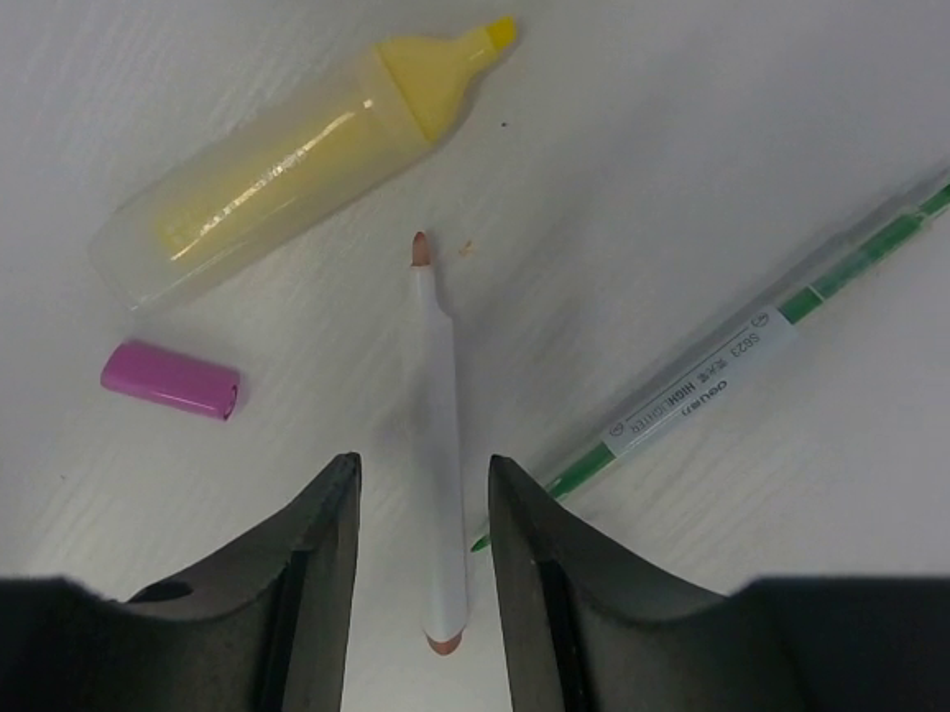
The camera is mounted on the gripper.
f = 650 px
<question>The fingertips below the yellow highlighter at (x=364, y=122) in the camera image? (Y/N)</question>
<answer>Y.</answer>
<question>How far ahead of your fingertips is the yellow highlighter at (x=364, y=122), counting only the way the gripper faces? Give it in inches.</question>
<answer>About 1.7 in, forward only.</answer>
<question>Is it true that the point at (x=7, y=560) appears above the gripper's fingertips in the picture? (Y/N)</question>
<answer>N.</answer>
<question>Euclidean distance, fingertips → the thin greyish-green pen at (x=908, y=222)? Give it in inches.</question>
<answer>4.6 in away.</answer>
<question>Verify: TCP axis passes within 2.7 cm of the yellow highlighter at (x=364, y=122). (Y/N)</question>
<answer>N</answer>
